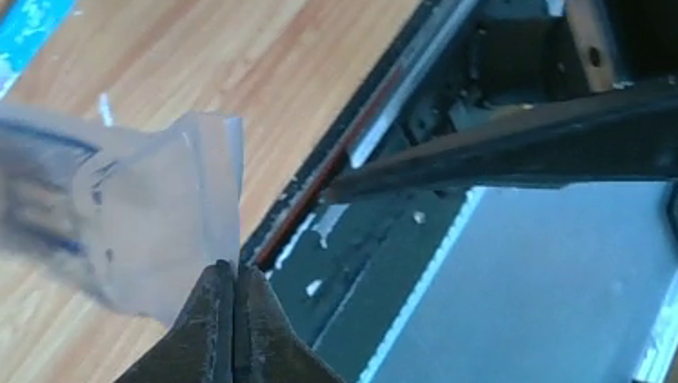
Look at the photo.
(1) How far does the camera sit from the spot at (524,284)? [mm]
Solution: 696 mm.
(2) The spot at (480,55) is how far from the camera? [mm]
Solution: 582 mm.
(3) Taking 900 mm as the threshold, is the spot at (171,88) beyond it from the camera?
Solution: No.
